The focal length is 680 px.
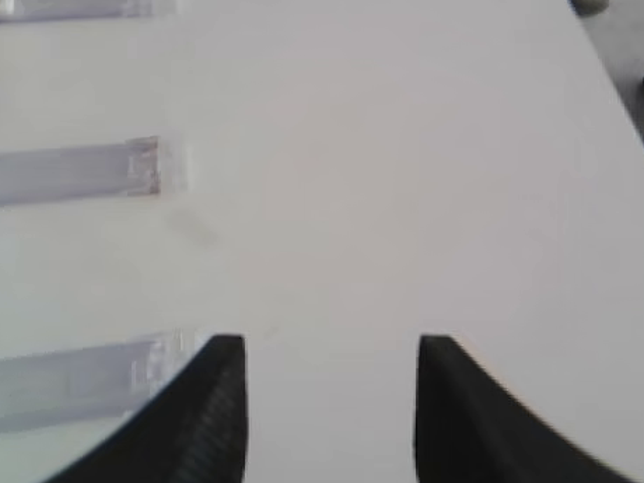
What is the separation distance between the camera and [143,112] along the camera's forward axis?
413 millimetres

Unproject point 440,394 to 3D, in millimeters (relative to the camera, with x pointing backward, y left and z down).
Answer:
(-100, -17, 22)

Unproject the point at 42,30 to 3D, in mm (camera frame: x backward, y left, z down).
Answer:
(-447, 180, -137)

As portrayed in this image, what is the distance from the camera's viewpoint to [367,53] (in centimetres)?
44.8

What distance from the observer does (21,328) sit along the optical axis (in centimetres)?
33.8

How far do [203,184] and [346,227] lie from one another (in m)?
0.09

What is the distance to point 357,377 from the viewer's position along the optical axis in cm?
33.0

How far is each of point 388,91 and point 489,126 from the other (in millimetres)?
67

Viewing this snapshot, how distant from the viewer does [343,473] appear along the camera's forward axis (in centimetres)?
30.6

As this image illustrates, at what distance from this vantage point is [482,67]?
44.5cm

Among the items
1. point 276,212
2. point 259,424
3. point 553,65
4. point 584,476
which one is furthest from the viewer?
point 553,65

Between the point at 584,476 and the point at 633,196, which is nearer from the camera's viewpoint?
the point at 584,476

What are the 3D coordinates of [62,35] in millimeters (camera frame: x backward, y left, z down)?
(-446, 167, -133)

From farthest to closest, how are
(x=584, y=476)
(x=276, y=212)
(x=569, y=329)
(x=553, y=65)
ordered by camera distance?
1. (x=553, y=65)
2. (x=276, y=212)
3. (x=569, y=329)
4. (x=584, y=476)

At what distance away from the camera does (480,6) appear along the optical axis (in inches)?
18.83

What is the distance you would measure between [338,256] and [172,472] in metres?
0.29

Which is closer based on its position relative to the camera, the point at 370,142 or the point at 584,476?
the point at 584,476

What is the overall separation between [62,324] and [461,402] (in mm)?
288

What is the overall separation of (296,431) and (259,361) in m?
0.04

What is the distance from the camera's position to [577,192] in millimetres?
394

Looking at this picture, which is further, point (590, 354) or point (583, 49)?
point (583, 49)

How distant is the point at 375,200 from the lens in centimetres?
38.5
